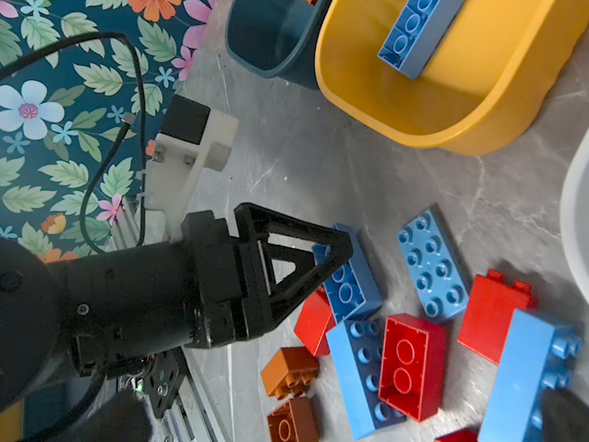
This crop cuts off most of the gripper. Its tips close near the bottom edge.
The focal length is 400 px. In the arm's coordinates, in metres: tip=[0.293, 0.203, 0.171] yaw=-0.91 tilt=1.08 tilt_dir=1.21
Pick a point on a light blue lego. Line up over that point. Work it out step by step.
Light blue lego: at (542, 344)
Where the gripper would land: (557, 386)
Error right in the image ~ 0.006 m, after correcting for the viewing angle (in raw pixels, the point is left of the landing spot)
Error up in the image ~ 0.018 m
Image right, in the arm's axes = (cos(yaw), sin(yaw)) = (cos(-0.91), sin(-0.91)) = (0.614, -0.790)
Image up, in the arm's axes = (-sin(yaw), cos(yaw)) = (0.790, 0.614)
Move = error right * image right + error up * image up = 0.006 * (0.614, -0.790) + 0.018 * (0.790, 0.614) = (0.018, 0.006) m
Target = tip + move = (0.293, 0.203) + (0.018, 0.006) = (0.311, 0.209) m
Length of the move = sqrt(0.018**2 + 0.006**2) = 0.019 m
Lined up before moving (within 0.02 m)? 0.019 < 0.02, so yes
